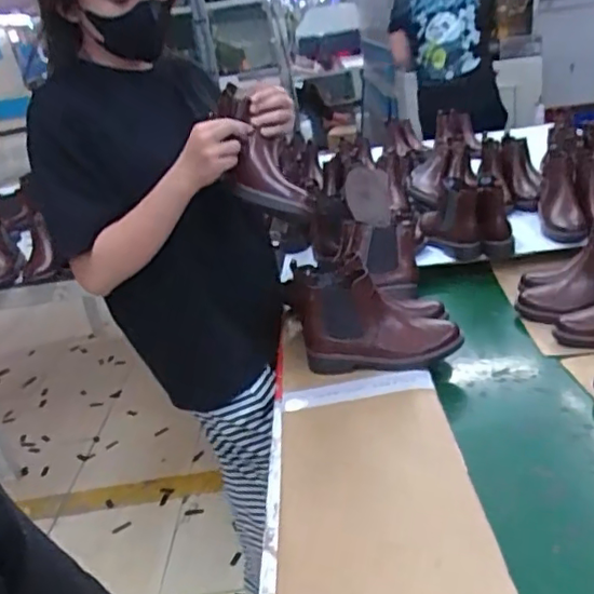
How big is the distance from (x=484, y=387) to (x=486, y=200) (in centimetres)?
53.5

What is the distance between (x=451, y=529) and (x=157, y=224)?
63.9cm

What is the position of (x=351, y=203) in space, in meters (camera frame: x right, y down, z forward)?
(0.119, -0.199, 1.326)

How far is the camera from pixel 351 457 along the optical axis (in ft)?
2.79

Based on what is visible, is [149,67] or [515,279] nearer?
[149,67]

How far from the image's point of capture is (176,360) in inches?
46.32

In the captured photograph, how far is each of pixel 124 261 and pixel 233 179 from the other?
0.744ft

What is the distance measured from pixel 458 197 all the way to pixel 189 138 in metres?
0.71

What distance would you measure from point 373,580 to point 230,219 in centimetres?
61.8

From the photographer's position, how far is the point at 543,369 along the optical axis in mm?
1037

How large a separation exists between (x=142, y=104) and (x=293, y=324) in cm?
50.0

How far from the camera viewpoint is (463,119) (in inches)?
106.09

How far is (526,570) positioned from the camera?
67.1 cm

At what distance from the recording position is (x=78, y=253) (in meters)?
1.03

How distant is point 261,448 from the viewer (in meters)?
1.17

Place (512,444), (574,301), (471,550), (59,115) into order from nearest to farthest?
1. (471,550)
2. (512,444)
3. (59,115)
4. (574,301)

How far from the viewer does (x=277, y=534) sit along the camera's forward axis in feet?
2.44

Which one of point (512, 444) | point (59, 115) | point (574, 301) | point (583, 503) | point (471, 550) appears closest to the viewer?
point (471, 550)

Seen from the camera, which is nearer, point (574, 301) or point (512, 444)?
point (512, 444)

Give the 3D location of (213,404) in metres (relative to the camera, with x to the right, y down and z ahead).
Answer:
(-0.157, 0.206, 1.186)

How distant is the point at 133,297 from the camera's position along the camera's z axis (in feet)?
3.76

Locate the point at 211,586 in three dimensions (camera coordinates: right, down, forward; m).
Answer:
(-0.238, 0.813, 1.724)

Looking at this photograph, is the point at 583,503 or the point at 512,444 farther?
the point at 512,444
